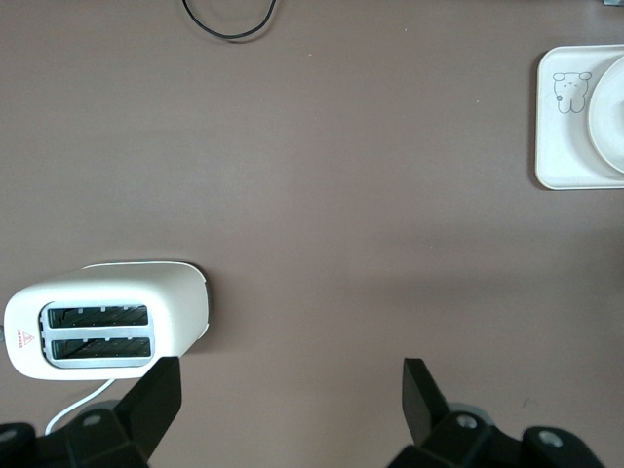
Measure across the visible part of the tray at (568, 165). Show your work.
Physical size ≈ 22.3 cm
Edge pixels: (579, 46), (579, 188)
Size in pixels = 188 - 46 = 142 px
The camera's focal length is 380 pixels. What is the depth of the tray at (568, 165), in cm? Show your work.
Distance from the camera = focal length * physical size / size in pixels = 380 * 22.3 / 142 = 59.7 cm
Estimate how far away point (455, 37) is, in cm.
59.6
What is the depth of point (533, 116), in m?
0.605
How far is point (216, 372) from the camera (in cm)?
64.6
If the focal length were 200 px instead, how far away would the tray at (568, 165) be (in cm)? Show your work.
Distance from the camera = focal length * physical size / size in pixels = 200 * 22.3 / 142 = 31.4 cm
